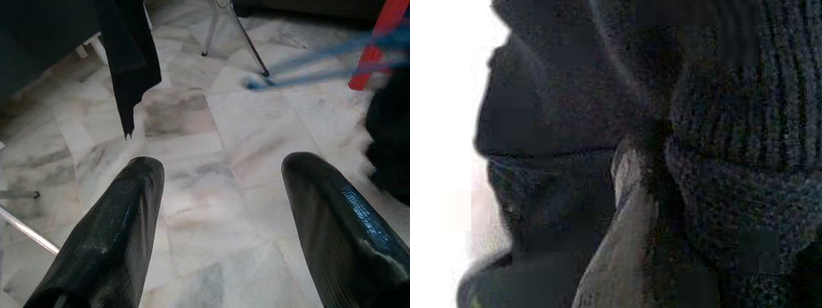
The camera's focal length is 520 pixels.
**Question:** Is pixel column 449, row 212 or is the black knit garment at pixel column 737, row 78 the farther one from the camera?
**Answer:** pixel column 449, row 212

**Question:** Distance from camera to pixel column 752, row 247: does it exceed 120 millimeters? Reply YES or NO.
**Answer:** NO

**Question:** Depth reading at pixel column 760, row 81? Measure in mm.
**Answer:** 55

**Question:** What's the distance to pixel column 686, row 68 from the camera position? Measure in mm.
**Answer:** 62

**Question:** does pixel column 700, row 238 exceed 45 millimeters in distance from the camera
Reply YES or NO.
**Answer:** YES

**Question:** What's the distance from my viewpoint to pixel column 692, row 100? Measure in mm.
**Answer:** 60

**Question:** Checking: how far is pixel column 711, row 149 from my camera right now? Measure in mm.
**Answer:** 59

